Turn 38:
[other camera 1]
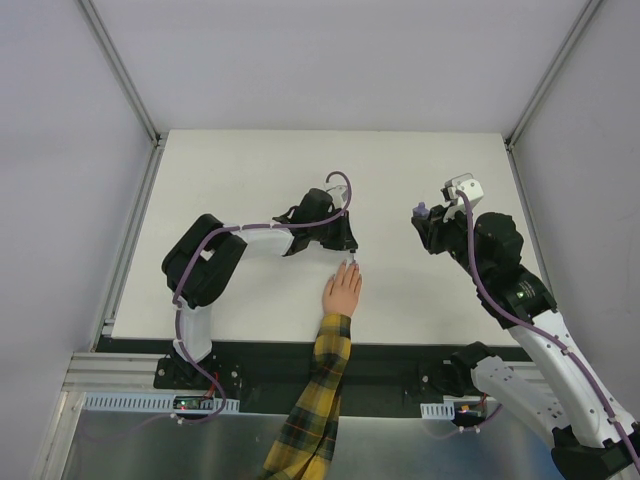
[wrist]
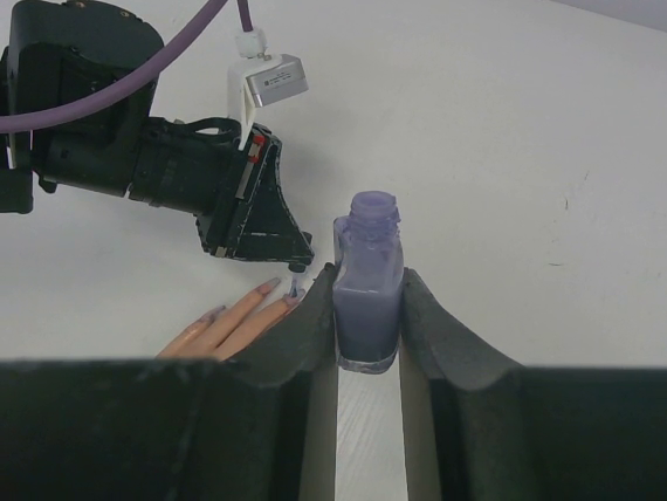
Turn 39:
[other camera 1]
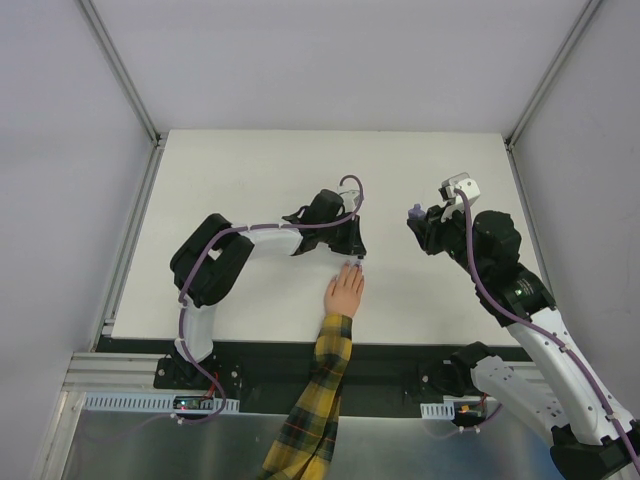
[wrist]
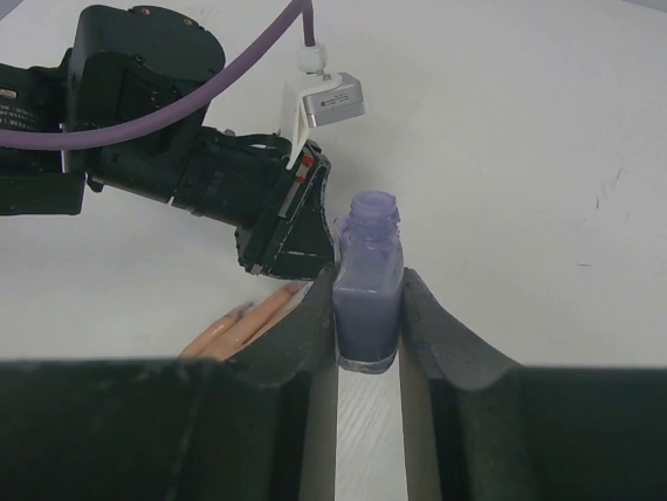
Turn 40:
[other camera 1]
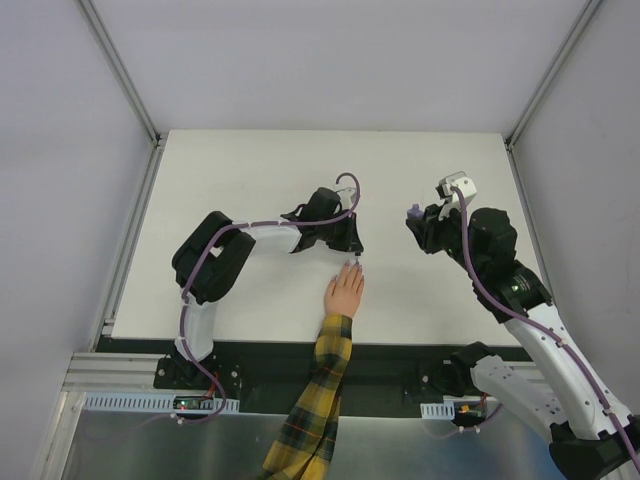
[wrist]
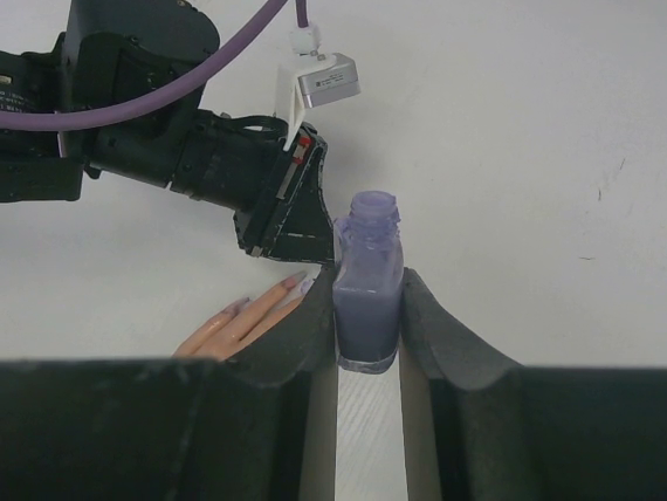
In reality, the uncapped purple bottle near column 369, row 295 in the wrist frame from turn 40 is 18 mm wide.
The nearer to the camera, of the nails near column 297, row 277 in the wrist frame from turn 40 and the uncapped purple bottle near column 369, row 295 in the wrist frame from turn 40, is the uncapped purple bottle.
